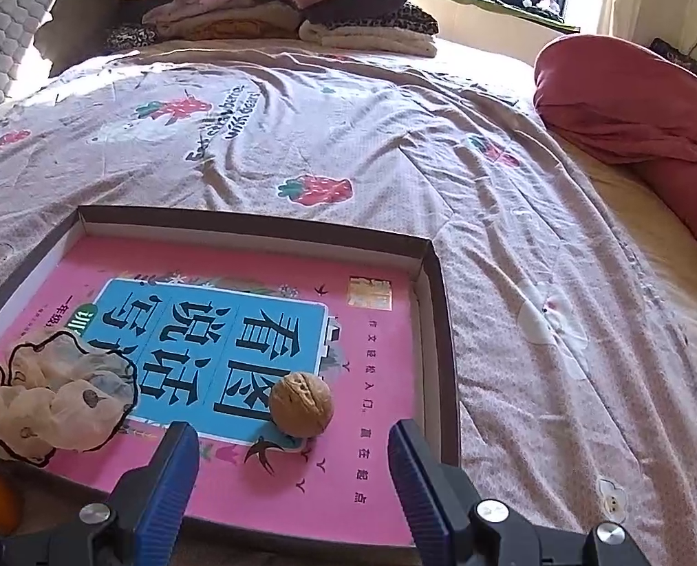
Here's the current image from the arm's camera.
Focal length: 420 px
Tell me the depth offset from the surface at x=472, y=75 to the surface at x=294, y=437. -73.2 cm.
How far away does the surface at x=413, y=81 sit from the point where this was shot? 72.4 cm.
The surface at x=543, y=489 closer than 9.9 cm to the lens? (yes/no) No.
